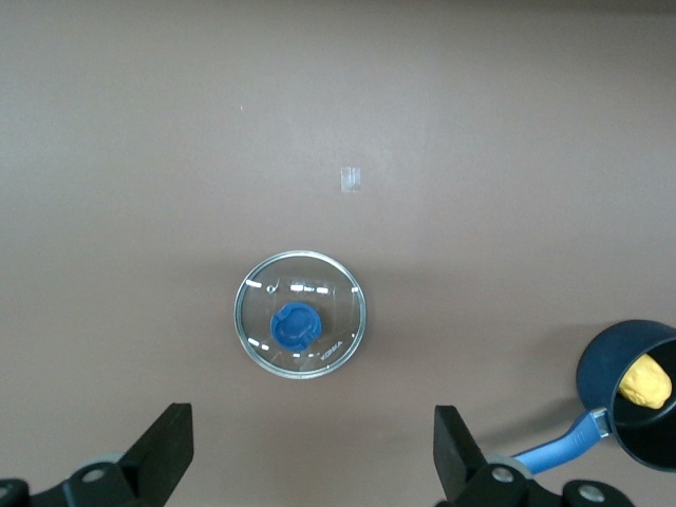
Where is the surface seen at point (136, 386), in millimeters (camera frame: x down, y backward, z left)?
(174, -554, 279)

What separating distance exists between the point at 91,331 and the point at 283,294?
264 mm

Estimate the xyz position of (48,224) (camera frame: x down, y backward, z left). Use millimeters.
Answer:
(-43, -522, 378)

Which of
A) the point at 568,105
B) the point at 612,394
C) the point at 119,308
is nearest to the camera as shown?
the point at 612,394

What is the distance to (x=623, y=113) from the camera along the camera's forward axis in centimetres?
50.5

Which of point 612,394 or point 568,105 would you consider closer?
point 612,394

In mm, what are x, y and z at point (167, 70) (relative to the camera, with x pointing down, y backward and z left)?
(-229, -495, 212)

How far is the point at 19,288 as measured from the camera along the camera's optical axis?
0.534m

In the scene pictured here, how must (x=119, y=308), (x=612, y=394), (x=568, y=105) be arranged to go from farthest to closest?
(x=119, y=308), (x=568, y=105), (x=612, y=394)

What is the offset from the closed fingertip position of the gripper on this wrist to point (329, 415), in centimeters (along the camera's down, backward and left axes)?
(15.4, -39.7, 0.7)

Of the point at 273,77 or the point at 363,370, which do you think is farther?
the point at 363,370

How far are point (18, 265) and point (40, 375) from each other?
0.152m

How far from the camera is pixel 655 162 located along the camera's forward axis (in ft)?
1.684

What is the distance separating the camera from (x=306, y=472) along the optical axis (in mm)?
573

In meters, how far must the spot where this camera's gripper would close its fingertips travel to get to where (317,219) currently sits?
0.376

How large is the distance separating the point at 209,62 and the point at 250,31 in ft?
0.206

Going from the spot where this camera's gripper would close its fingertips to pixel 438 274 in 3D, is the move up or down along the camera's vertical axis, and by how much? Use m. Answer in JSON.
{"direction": "up", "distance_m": 0.041}

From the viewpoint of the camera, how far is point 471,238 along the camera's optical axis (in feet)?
1.727

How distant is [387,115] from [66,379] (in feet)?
1.813

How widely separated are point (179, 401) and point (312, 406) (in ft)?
0.598

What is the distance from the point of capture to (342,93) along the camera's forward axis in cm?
50.0

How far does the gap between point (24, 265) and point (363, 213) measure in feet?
1.467

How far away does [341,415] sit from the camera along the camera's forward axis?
0.561 metres

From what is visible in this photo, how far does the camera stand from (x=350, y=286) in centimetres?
53.5

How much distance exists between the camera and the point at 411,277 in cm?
53.4

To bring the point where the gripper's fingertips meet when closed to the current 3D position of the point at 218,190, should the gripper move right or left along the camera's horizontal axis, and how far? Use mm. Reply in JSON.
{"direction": "left", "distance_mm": 145}
